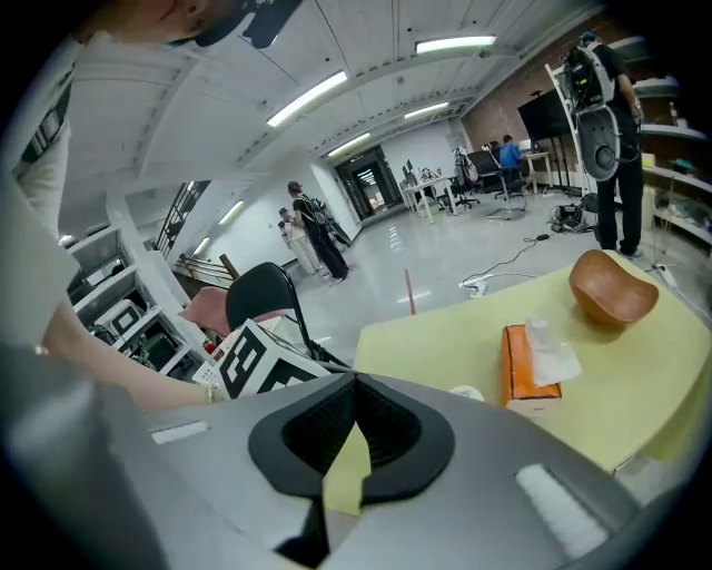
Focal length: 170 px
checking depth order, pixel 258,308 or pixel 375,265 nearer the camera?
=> Pixel 258,308
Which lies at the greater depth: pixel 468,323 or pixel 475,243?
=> Pixel 475,243
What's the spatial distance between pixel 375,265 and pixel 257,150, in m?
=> 3.07 m
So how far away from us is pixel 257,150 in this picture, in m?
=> 2.31 m
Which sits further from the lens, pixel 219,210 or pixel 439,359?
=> Pixel 219,210
